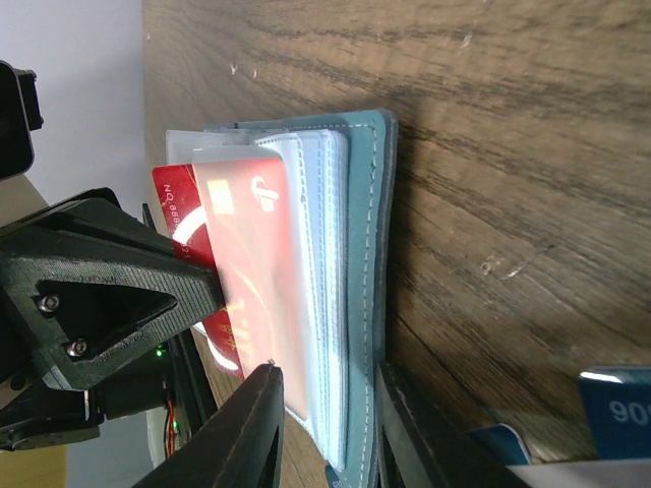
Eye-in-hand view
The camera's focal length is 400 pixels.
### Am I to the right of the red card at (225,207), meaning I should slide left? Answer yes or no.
Yes

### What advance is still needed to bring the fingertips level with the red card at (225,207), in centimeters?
Still 4.5 cm.

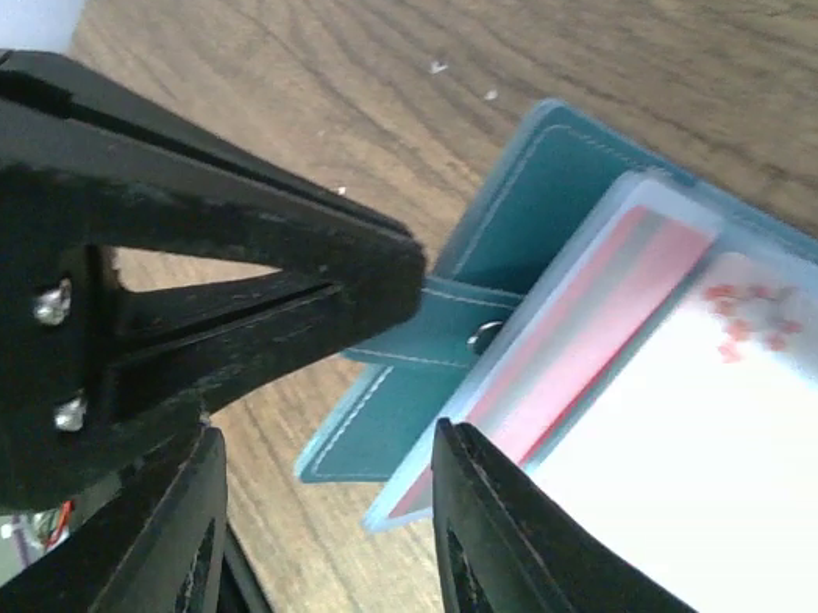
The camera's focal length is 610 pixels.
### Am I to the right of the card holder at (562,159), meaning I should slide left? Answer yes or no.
No

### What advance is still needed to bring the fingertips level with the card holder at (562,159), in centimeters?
Still 4.0 cm.

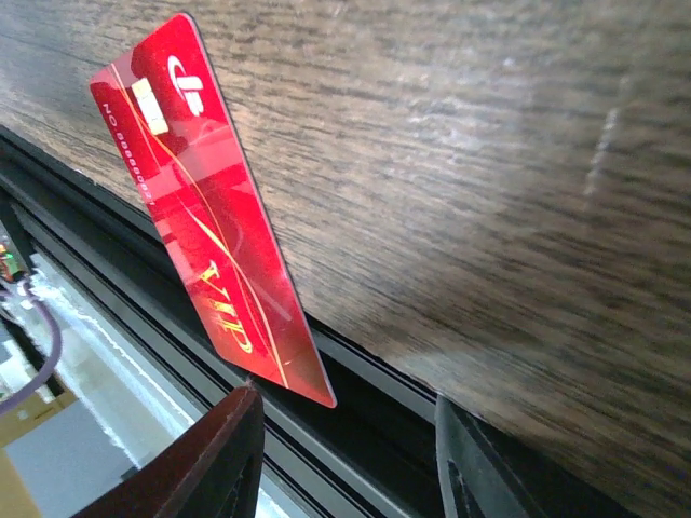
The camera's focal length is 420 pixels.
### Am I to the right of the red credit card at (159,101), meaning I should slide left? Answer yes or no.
Yes

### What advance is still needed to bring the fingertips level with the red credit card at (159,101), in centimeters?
Still 1.9 cm.

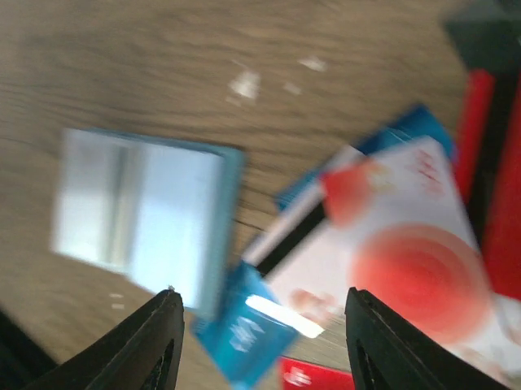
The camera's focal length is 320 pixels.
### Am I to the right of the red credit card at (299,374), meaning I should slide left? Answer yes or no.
No

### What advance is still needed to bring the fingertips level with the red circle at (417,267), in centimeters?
Still 3.8 cm.

